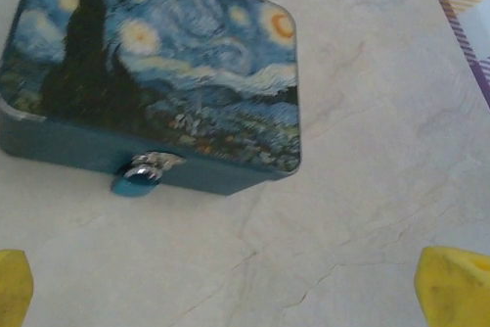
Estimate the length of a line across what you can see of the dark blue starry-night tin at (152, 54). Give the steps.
Physical span ≈ 17.3 cm
Edges: (11, 28), (297, 82)
Span in pixels = √((297 - 11)² + (82 - 28)²) = 291 px
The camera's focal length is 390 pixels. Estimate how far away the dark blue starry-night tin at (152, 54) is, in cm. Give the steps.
Depth = focal length · physical span / span in pixels = 390 · 17.3 / 291 = 23.2 cm
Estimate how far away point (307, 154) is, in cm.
34.9
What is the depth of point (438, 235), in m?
0.40
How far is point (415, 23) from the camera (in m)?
0.54
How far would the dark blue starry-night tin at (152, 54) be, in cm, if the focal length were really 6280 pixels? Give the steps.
Depth = focal length · physical span / span in pixels = 6280 · 17.3 / 291 = 373.3 cm
